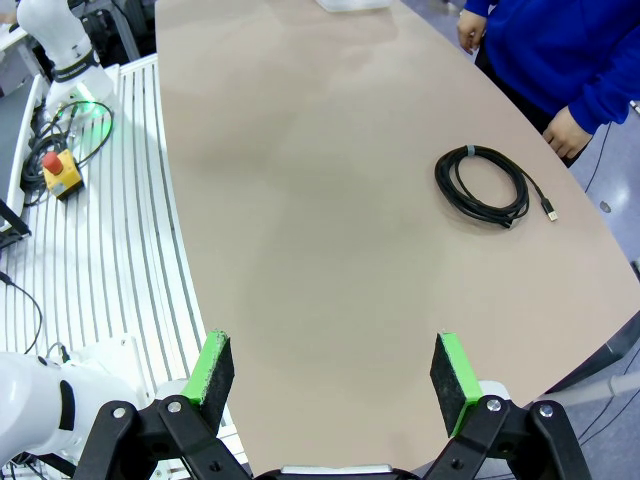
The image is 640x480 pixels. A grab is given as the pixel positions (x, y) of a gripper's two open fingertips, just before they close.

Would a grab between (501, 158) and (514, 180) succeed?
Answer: No

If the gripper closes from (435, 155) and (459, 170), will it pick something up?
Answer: Yes

